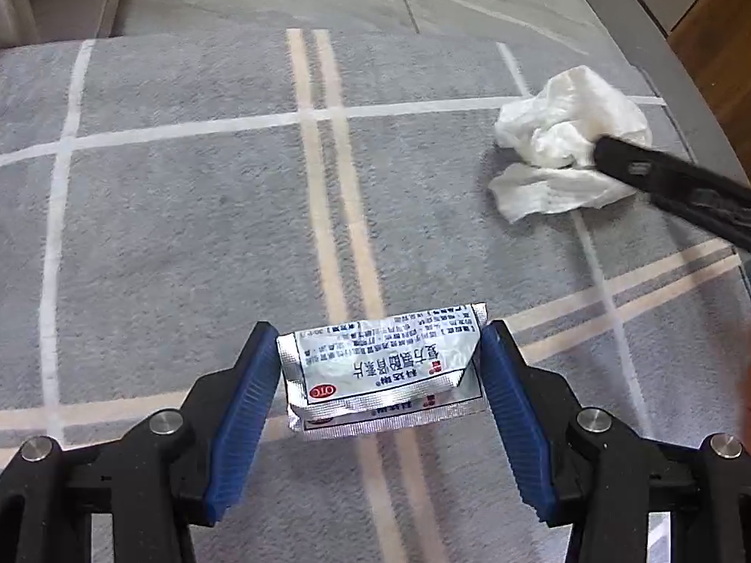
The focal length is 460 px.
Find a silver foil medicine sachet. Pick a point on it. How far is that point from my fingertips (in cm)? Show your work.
Where the fingertips would meet: at (380, 343), depth: about 13.1 cm
Silver foil medicine sachet: at (380, 373), depth: about 11.0 cm
Forward = object depth - fingertip depth = 11.0 - 13.1 = -2.1 cm
Right of the fingertips: about 0.0 cm
Down from the fingertips: about 0.2 cm
Total distance = sqrt(forward^2 + right^2 + down^2) = sqrt((-2.1)^2 + 0.0^2 + 0.2^2) = 2.1 cm
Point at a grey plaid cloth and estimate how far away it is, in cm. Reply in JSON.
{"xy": [163, 220], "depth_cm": 16.8}
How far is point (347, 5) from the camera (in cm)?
60.3
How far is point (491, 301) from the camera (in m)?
0.189
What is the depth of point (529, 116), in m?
0.228
